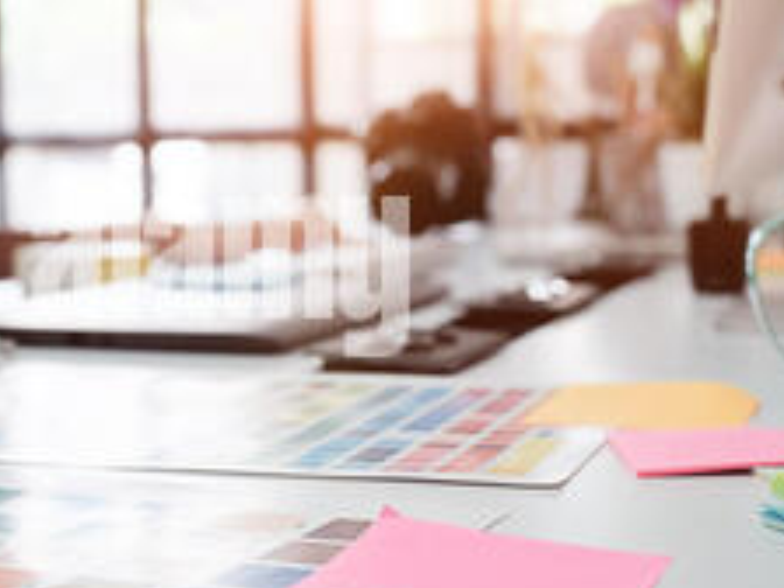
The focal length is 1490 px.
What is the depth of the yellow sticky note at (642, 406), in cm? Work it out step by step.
Edges: (530, 409), (759, 408)
True span ~ 13.5 cm
Apparent span = sqrt((759 - 530)**2 + (409 - 408)**2) = 229 px
Depth = focal length * true span / apparent span = 1490 * 13.5 / 229 = 87.8 cm
